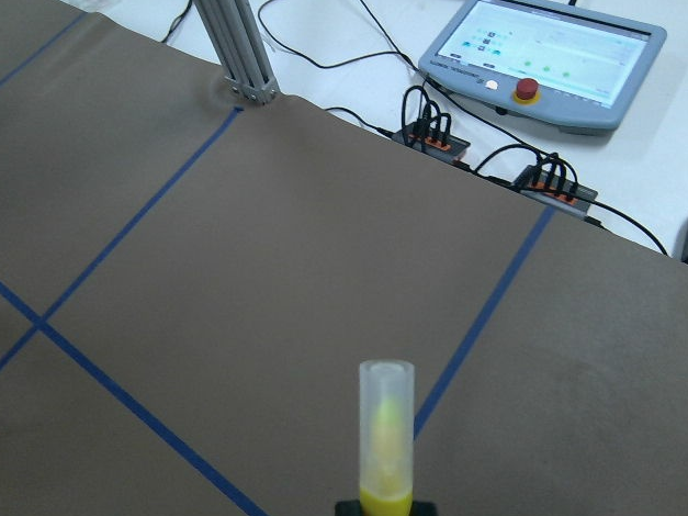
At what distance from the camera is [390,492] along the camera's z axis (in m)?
0.15

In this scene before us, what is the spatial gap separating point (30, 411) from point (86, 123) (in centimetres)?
40.0

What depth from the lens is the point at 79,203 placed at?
0.64 m

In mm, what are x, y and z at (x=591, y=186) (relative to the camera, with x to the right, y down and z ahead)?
(315, -91, 643)

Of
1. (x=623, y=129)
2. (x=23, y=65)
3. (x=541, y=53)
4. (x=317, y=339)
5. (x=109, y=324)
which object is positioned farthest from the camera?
(x=23, y=65)

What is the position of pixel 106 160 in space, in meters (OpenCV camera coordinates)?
(-0.312, -0.128, 0.664)

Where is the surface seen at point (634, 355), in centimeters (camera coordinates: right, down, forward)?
(25.4, 8.5, 44.2)

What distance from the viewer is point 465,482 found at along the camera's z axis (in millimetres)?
415

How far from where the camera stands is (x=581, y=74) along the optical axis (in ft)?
2.31

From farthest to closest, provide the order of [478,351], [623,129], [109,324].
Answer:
[623,129]
[109,324]
[478,351]

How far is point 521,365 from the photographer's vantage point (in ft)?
1.49

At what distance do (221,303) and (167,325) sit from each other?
0.197ft

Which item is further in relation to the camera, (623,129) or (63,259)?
(623,129)

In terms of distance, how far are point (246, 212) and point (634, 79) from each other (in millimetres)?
548

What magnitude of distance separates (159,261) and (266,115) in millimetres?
233

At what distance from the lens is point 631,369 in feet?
1.43

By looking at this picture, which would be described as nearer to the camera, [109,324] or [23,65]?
[109,324]

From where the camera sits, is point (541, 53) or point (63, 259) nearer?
point (63, 259)

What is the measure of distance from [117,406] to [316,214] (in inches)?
11.10

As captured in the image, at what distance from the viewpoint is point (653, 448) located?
0.41 metres

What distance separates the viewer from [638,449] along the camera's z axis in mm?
407

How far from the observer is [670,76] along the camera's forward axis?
2.332 feet

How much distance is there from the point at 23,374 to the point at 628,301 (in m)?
0.61
